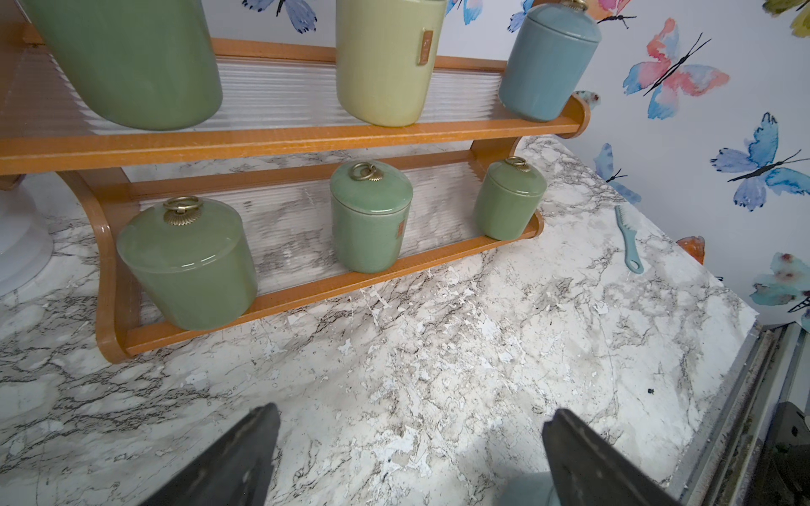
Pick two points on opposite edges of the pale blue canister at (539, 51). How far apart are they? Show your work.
Real span ≈ 7.6 cm
Edges: (516, 39), (583, 73)
Apparent span = sqrt((583 - 516)^2 + (73 - 39)^2) = 75 px
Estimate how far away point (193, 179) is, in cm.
33.0
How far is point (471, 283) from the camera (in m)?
0.37
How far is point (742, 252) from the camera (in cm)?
51.7
